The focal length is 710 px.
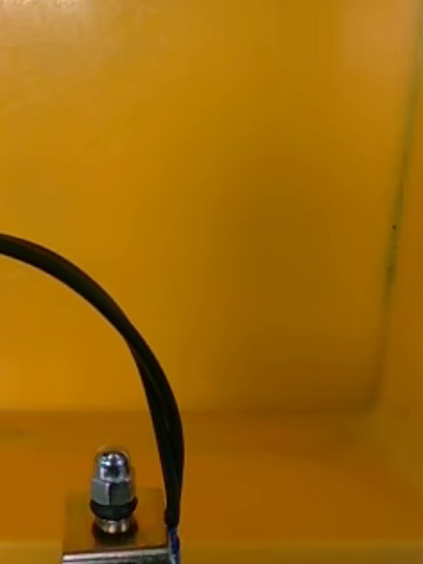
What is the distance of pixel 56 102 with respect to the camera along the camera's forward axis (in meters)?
0.207

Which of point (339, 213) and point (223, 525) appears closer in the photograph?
point (223, 525)

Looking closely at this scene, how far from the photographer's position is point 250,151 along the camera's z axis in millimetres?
221

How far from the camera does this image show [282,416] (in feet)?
0.807

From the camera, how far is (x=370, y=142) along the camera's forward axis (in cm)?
22.7

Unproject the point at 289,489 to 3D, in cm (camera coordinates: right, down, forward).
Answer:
(2.2, 6.0, 20.8)

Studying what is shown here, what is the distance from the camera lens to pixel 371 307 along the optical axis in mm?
242

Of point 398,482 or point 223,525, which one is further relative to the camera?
point 398,482

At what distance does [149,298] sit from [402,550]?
10.3cm

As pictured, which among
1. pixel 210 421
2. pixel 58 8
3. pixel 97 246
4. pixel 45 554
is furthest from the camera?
pixel 210 421

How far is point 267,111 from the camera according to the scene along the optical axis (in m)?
0.219

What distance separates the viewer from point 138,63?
209 millimetres

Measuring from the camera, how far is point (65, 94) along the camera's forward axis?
20.7cm

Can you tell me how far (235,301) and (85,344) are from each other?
5.1cm

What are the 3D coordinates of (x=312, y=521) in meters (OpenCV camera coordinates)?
(0.027, 0.065, 0.195)

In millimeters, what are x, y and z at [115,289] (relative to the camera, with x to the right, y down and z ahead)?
(-31, 2, 226)

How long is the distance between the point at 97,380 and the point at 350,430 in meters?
0.087

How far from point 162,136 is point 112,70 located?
0.081 ft

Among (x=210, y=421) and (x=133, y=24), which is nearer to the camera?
(x=133, y=24)

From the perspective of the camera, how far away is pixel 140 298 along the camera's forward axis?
0.747 feet

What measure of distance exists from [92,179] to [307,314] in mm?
84

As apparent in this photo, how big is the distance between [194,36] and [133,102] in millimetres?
26

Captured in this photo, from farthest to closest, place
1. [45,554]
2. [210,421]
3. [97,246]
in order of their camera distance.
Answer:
[210,421]
[97,246]
[45,554]
